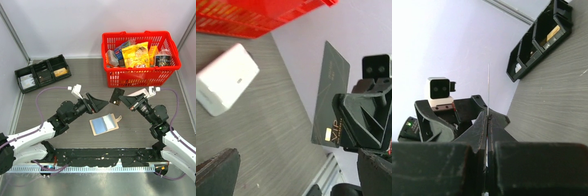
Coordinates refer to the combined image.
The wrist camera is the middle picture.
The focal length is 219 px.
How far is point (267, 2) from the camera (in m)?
0.39
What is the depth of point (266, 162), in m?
0.47
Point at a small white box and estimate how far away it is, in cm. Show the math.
Position in the image: (223, 78)
Edges: (211, 63), (238, 98)
Size in pixels = √((238 − 211)² + (98 − 63)²) = 44 px
Actual size ≈ 7.4 cm
Depth = focal length × actual size / size in pixels = 219 × 7.4 / 44 = 36.8 cm
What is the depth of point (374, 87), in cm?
26.9
